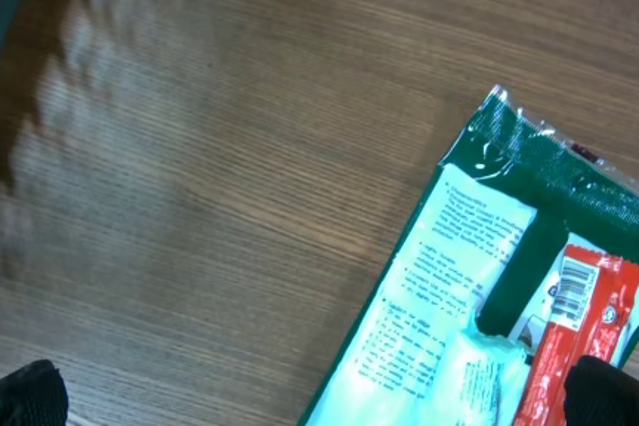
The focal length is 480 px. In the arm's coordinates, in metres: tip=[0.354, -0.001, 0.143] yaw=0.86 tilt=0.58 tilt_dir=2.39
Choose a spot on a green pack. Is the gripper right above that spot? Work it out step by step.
Green pack: pixel (524, 195)
Going straight down, the gripper lands at: (307, 318)
Error right in the picture ≈ 0.113 m
Error up in the picture ≈ 0.063 m
Picture right, in the arm's axes = (cos(yaw), sin(yaw)) = (cos(0.86), sin(0.86)) = (0.652, 0.758)
Picture up, in the arm's axes = (-sin(yaw), cos(yaw)) = (-0.758, 0.652)
Move = error right · picture right + error up · picture up = 0.113 · (0.652, 0.758) + 0.063 · (-0.758, 0.652) = (0.026, 0.127) m
New position = tip + move = (0.354, -0.001) + (0.026, 0.127) = (0.380, 0.126) m
Length of the move = √(0.026² + 0.127²) = 0.130 m
Lined up (within 0.02 m)? 0.130 ≥ 0.02, so no
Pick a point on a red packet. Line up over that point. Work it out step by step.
Red packet: pixel (592, 305)
Going straight down, the gripper lands at: (307, 318)
Error right in the picture ≈ 0.140 m
Error up in the picture ≈ 0.008 m
Picture right, in the arm's axes = (cos(yaw), sin(yaw)) = (cos(0.86), sin(0.86)) = (0.652, 0.758)
Picture up, in the arm's axes = (-sin(yaw), cos(yaw)) = (-0.758, 0.652)
Move = error right · picture right + error up · picture up = 0.140 · (0.652, 0.758) + 0.008 · (-0.758, 0.652) = (0.085, 0.111) m
New position = tip + move = (0.354, -0.001) + (0.085, 0.111) = (0.439, 0.110) m
Length of the move = √(0.085² + 0.111²) = 0.140 m
Lined up already (within 0.02 m)? 0.140 ≥ 0.02, so no
